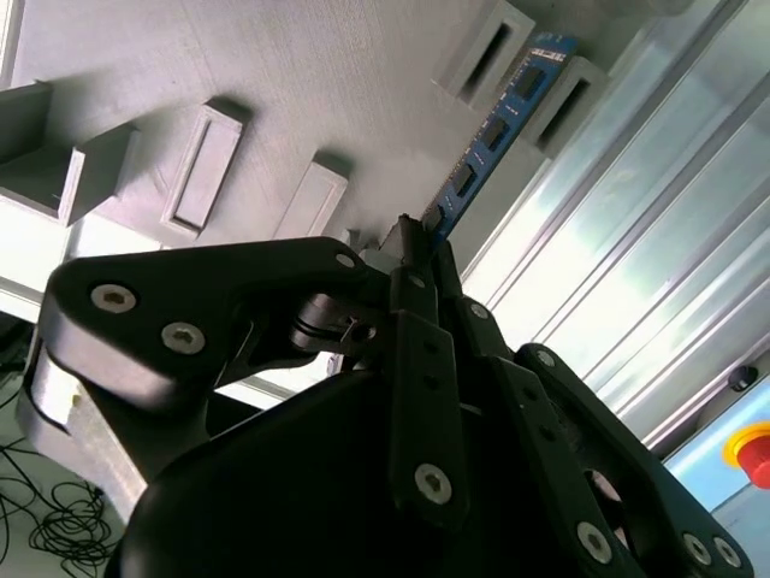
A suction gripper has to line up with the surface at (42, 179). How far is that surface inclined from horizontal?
About 86 deg
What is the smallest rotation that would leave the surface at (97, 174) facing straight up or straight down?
About 88 deg
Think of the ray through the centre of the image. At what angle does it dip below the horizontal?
About 59 deg
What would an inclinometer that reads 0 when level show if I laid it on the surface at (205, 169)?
About 3 deg
